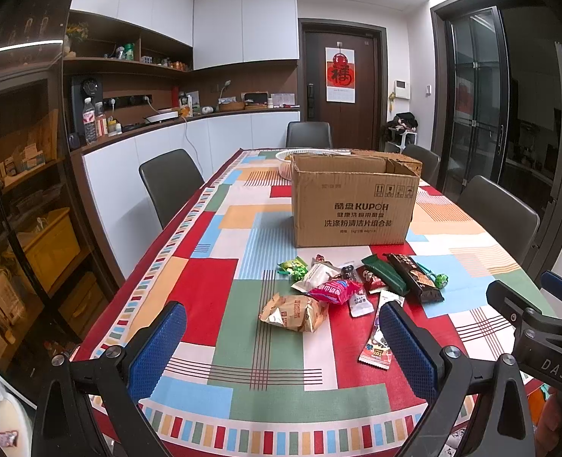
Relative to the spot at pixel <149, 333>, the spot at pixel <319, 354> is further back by 17.1 cm.
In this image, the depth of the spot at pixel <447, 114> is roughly 150.5 cm.
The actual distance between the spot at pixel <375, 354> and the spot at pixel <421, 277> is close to 15.9 cm.
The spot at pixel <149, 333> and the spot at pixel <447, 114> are 234.9 cm apart.
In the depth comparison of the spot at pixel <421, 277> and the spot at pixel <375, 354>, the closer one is the spot at pixel <375, 354>.
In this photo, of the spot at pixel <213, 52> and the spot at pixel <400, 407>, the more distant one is the spot at pixel <213, 52>.
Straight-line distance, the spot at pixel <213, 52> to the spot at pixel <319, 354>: 237.8 cm.
